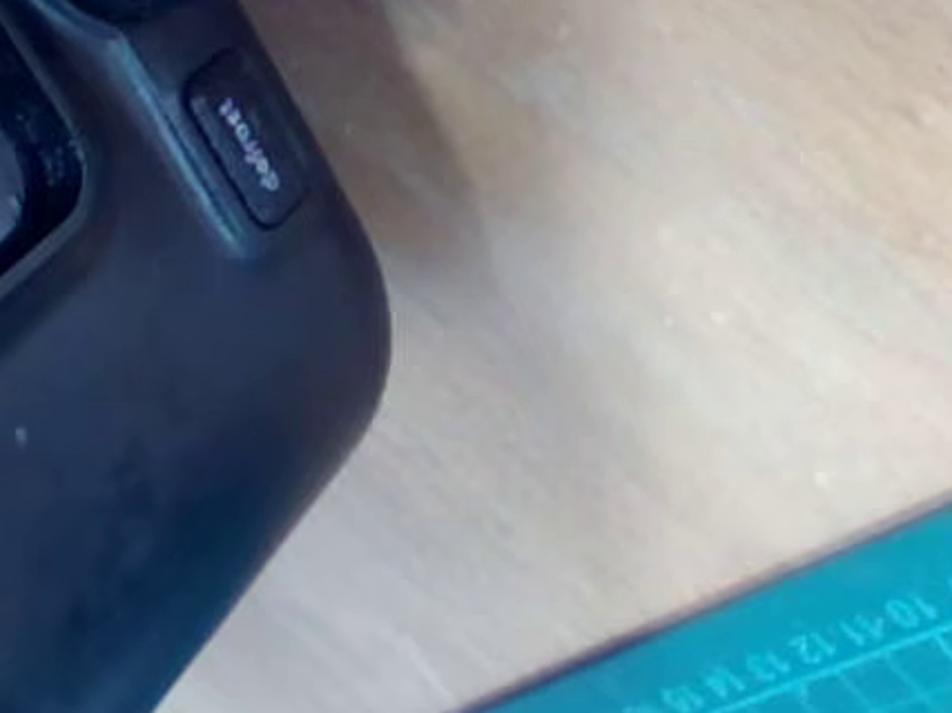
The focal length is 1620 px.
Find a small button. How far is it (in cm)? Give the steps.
Pixel: (237, 103)
Edges: (208, 66), (295, 206)
Apparent size = sqrt((295 - 208)**2 + (206 - 66)**2) = 165 px
Actual size ~ 3.1 cm
Depth = focal length * actual size / apparent size = 1620 * 3.1 / 165 = 30.4 cm
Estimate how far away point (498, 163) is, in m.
0.353
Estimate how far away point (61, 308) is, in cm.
26.1
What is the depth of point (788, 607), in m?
0.388
